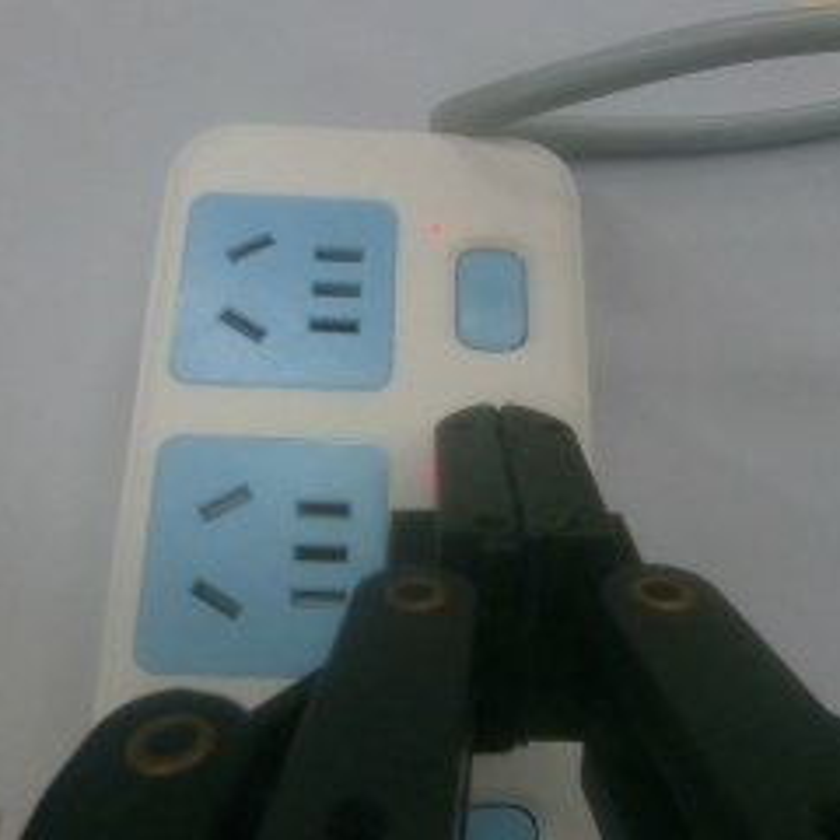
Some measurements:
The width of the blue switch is 1 cm.
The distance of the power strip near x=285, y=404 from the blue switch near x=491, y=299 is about 4 cm.
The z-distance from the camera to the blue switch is 12 cm.
